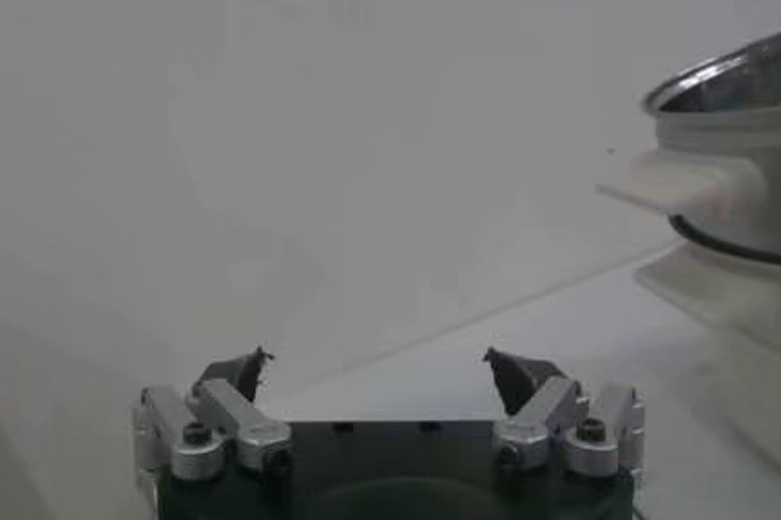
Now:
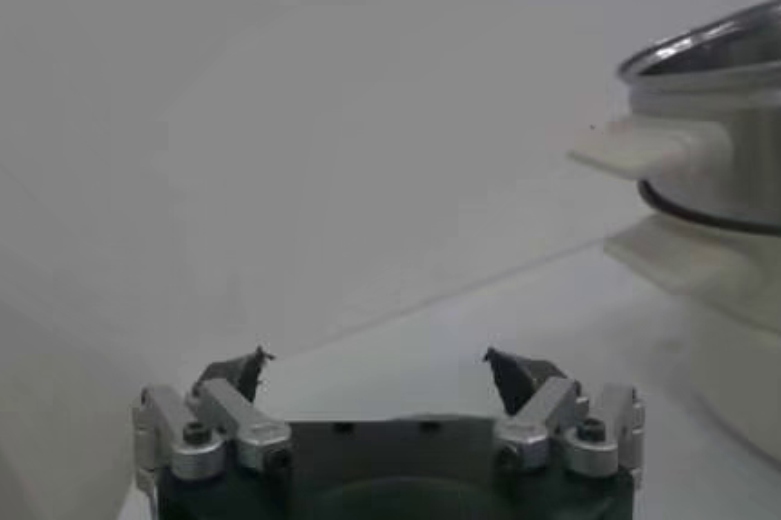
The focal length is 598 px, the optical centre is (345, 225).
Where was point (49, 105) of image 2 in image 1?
[82, 142]
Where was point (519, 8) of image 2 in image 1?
[537, 35]
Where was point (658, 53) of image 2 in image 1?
[681, 84]
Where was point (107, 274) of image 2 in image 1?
[139, 304]
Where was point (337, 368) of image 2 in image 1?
[367, 394]
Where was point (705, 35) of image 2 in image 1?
[730, 63]
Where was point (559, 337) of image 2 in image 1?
[588, 361]
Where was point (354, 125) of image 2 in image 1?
[377, 154]
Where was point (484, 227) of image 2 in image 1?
[508, 250]
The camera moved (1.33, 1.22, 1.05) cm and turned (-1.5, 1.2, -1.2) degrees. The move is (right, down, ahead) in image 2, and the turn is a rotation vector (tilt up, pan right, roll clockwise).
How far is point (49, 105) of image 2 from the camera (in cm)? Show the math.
Same point in image 1: (82, 142)
Lens distortion: small
Without the rotation = (82, 142) rotated by (1.5, -1.2, 1.2) degrees = (68, 119)
Disparity in x = 68 − 49 = 19 px
Pixels from centre = 68 − 345 = -277 px
Depth = (focal length × move right − pixels from centre × move ahead) ÷ disparity = (598 × 1.33 − (-277) × 1.05) ÷ 19 = (795.34 − (-290.85)) ÷ 19 = 1086.19 ÷ 19 = 57.2 cm
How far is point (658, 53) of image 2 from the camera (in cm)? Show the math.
Same point in image 1: (681, 84)
Lens distortion: small
Without the rotation = (681, 84) rotated by (1.5, -1.2, 1.2) degrees = (670, 76)
Disparity in y = 76 − 53 = 23 px
Pixels from centre = 76 − 225 = -149 px
Depth = (focal length × move down − pixels from centre × move ahead) ÷ disparity = (598 × 1.22 − (-149) × 1.05) ÷ 23 = (729.56 − (-156.45)) ÷ 23 = 886.01 ÷ 23 = 38.5 cm
